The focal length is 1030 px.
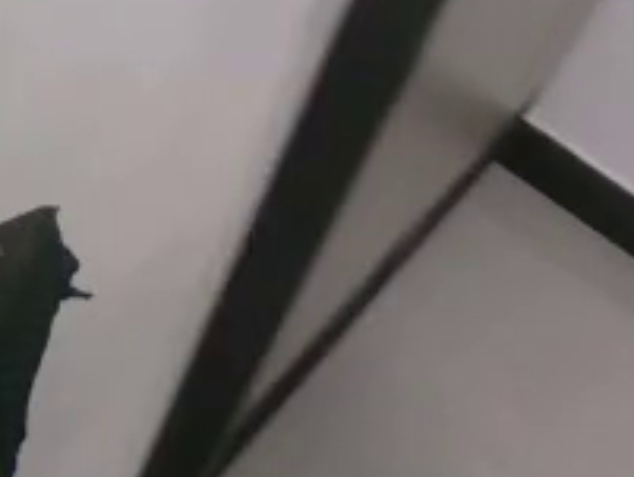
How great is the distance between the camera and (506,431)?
4.000ft

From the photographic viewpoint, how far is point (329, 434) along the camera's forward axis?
1.13m

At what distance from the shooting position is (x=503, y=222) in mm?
1381

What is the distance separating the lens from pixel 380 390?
119.6cm

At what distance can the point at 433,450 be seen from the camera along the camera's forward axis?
1.17m
